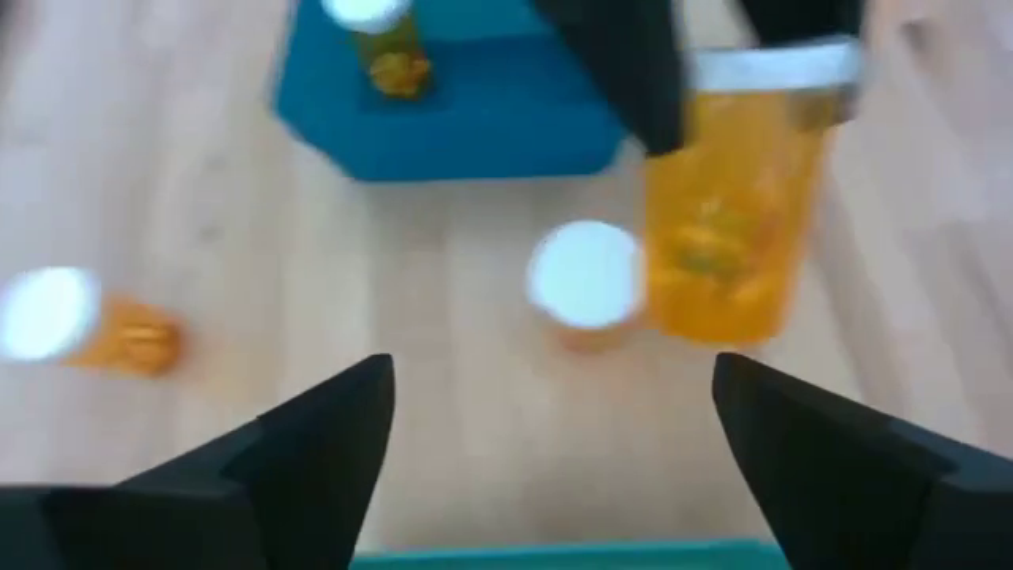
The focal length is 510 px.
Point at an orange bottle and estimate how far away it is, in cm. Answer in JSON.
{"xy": [733, 187], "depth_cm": 10.6}
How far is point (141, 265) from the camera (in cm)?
30.5
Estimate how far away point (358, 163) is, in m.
0.283
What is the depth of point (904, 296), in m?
0.248
